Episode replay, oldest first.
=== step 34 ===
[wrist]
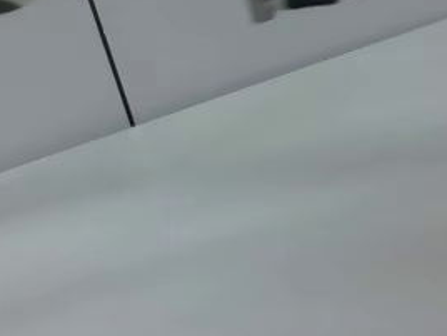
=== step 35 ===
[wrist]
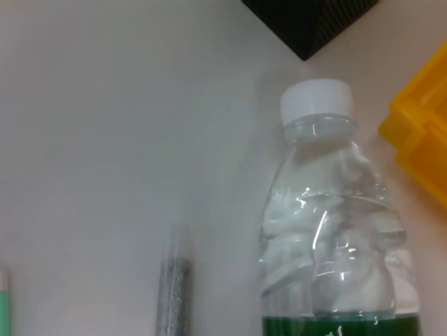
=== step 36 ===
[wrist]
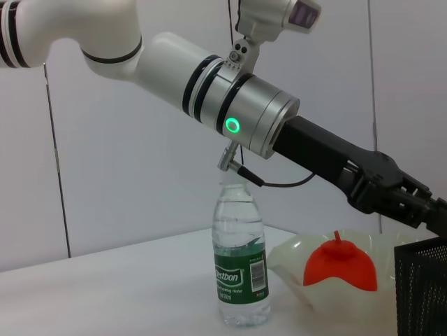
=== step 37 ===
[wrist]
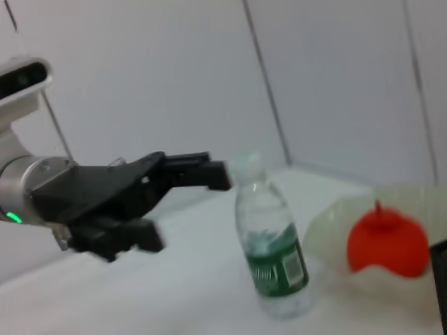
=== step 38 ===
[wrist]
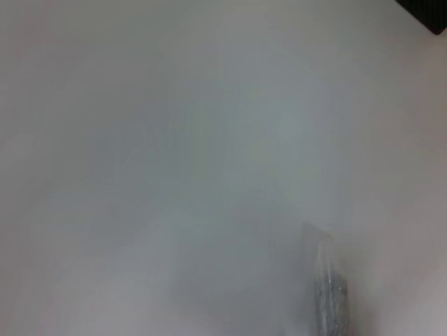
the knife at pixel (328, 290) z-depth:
7.5 in
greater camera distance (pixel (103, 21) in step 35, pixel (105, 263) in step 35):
pixel (103, 21) in step 35
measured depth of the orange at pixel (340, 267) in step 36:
19.3 in
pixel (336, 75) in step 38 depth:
8.0 in
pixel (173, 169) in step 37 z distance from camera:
15.3 in
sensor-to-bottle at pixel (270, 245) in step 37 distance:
18.8 in
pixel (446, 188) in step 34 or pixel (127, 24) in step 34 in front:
pixel (446, 188) in step 34
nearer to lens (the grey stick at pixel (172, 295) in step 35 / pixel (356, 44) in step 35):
the grey stick at pixel (172, 295) in step 35
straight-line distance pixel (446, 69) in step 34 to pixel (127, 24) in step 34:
10.2 in
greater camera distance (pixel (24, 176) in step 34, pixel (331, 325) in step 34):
pixel (24, 176) in step 34
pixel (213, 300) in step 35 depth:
7.6 in
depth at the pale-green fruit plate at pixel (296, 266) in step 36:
21.6 in
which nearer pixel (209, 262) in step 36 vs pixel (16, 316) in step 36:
pixel (16, 316) in step 36
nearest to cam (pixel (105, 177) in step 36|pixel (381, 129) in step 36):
pixel (381, 129) in step 36
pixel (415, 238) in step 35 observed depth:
7.9 in
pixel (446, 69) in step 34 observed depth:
30.2 in
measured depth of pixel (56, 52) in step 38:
8.4 in
